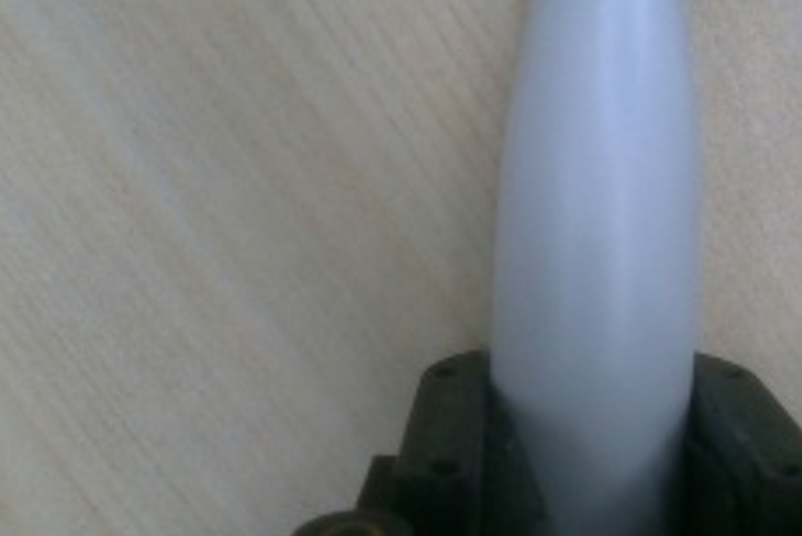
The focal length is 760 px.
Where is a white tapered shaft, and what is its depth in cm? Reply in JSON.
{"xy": [597, 225], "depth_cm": 8.0}
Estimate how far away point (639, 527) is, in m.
0.085
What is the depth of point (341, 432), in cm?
11.6
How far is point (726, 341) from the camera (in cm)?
11.3
